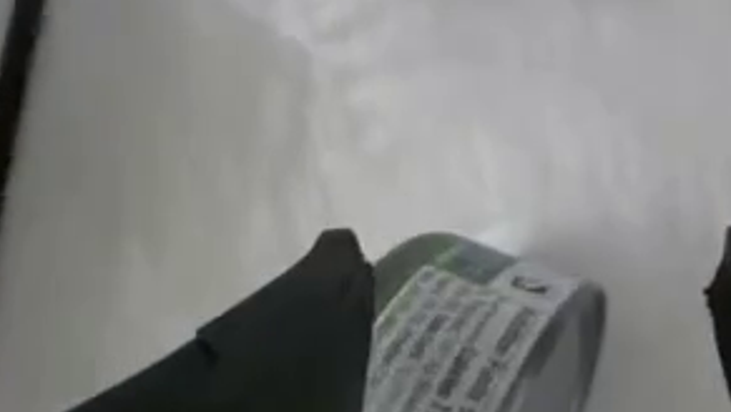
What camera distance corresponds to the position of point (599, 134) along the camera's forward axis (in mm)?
189

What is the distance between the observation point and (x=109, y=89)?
24.3cm

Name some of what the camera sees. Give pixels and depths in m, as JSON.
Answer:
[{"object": "ribbed tin", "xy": [463, 403], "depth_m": 0.137}]

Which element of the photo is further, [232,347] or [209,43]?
[209,43]

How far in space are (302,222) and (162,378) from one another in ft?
0.476

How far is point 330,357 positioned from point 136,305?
157mm

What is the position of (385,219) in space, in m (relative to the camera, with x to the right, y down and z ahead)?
(0.006, 0.003, 0.207)

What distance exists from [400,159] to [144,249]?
0.076m

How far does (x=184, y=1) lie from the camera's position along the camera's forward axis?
0.238 m

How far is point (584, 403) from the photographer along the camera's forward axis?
0.594 feet

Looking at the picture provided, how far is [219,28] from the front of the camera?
0.232 metres

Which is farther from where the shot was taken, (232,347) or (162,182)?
(162,182)

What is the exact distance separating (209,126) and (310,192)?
0.119ft

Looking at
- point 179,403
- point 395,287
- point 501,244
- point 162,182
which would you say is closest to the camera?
point 179,403

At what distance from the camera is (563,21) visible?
19.6 cm

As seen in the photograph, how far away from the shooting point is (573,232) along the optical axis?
18.9cm

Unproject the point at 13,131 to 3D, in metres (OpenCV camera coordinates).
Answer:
(-0.103, -0.023, 0.253)

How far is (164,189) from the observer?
23.2 cm
